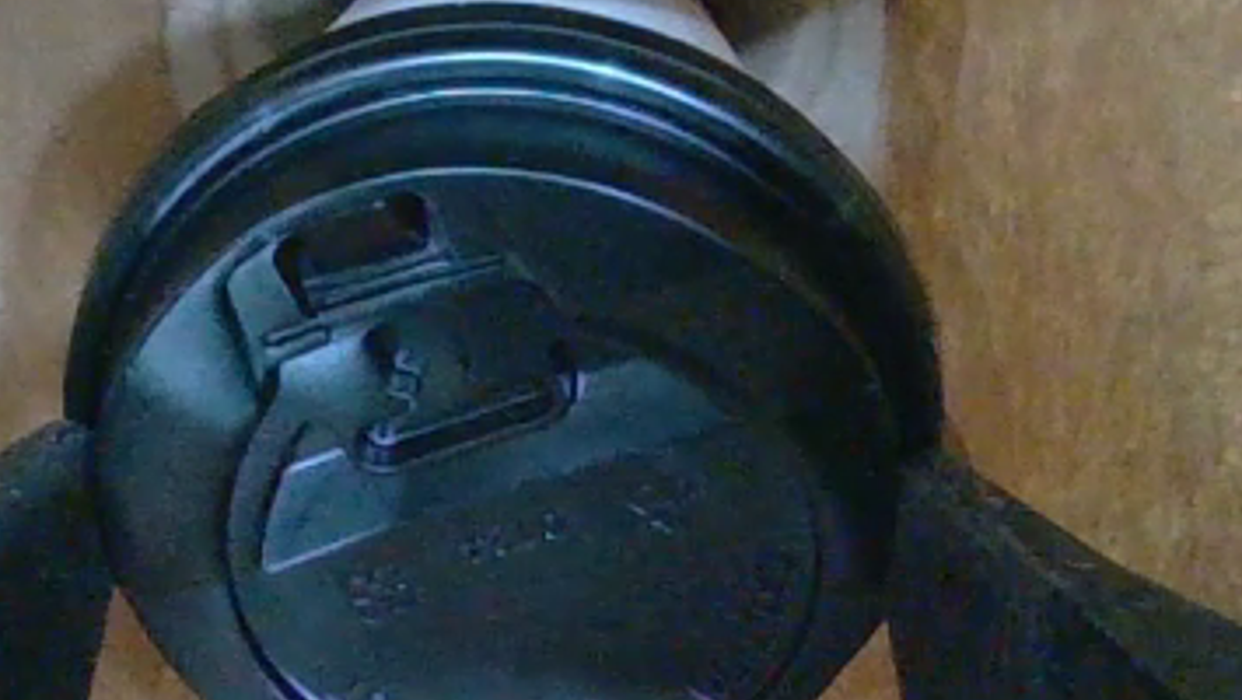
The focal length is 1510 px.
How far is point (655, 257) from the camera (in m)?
0.126
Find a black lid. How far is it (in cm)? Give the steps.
Location: (502, 397)
Opposite edges: (93, 287), (887, 527)
Span in pixels = √((887 − 93)² + (527 − 287)²) = 829 px
Actual span ≈ 7.6 cm
Distance from the camera = focal length × actual span / span in pixels = 1510 × 7.6 / 829 = 13.8 cm
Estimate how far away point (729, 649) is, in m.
0.144
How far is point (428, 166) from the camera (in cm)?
12.5
